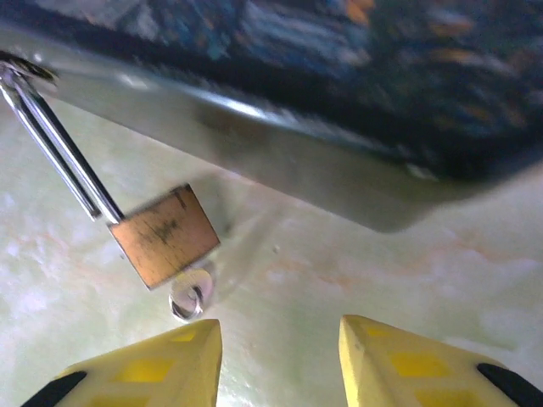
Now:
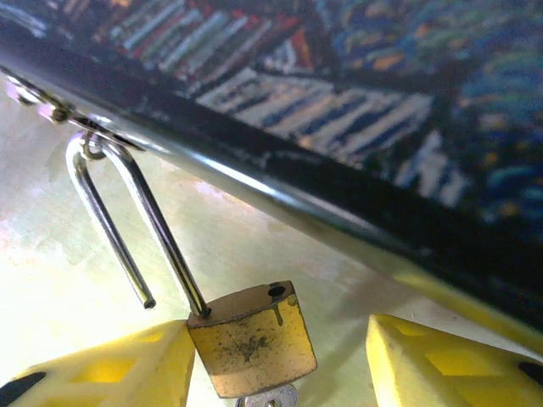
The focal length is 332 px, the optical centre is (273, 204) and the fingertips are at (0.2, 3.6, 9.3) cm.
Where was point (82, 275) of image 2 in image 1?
[33, 218]
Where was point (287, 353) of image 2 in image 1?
[195, 231]
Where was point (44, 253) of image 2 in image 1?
out of view
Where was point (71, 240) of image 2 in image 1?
[19, 189]
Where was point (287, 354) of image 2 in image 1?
[194, 232]
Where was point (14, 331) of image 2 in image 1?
out of view
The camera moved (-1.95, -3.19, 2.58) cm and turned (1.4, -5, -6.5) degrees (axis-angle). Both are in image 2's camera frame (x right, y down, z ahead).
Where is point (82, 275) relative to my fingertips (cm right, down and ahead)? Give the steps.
In image 1: (33, 218)
Lens distortion: small
Without the rotation = (33, 218) rotated by (-1.4, 5, 6.5) degrees = (74, 201)
Parallax in y = 201 - 275 = -74 px
Pixels from centre = 201 - 204 = -3 px
Depth = (focal length * move down - pixels from centre * move ahead) / parallax = (332 * (-3.19) - (-3) * 2.58) / (-74) = (-1059.08 - (-7.74)) / (-74) = -1051.34 / (-74) = 14.2 cm
Right of the camera = (x - centre x) * depth / focal length = (82 - 273) * 14.2 / 332 = -8.2 cm
Down from the camera = (y - centre y) * depth / focal length = (275 - 204) * 14.2 / 332 = 3.0 cm
Offset = (right, down, depth) - fingertips = (-8.2, 3.0, 14.2) - (0.2, 3.6, 9.3) = (-8.4, -0.6, 4.9) cm
Would the fingertips close on that exact spot? no
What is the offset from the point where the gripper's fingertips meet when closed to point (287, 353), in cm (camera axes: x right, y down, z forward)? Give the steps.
In image 1: (195, 231)
Lens distortion: small
Without the rotation = (195, 231) rotated by (-1.4, 5, 6.5) degrees = (222, 231)
Parallax in y = 231 - 353 = -122 px
Pixels from centre = 231 - 204 = 27 px
Depth = (focal length * move down - pixels from centre * move ahead) / parallax = (332 * (-3.19) - 27 * 2.58) / (-122) = (-1059.08 - 69.66) / (-122) = -1128.74 / (-122) = 9.3 cm
Right of the camera = (x - centre x) * depth / focal length = (287 - 273) * 9.3 / 332 = 0.4 cm
Down from the camera = (y - centre y) * depth / focal length = (353 - 204) * 9.3 / 332 = 4.2 cm
Offset = (right, down, depth) - fingertips = (0.4, 4.2, 9.3) - (0.2, 3.6, 9.3) = (0.2, 0.6, 0.0) cm
Would the fingertips close on that exact spot? yes
